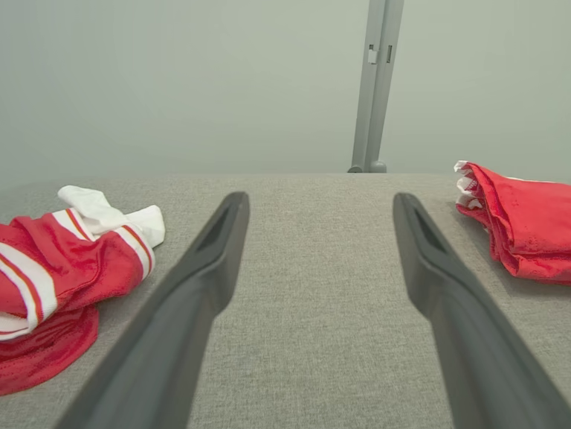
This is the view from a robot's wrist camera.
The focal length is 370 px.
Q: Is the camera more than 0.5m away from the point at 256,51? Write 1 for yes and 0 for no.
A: 1
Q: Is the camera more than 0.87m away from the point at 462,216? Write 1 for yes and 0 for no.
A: 0
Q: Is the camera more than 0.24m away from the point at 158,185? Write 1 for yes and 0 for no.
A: 1
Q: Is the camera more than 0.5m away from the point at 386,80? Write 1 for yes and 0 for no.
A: 1
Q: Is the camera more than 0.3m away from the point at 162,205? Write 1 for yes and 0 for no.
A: 1
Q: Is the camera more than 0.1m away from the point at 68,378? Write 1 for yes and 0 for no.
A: 1
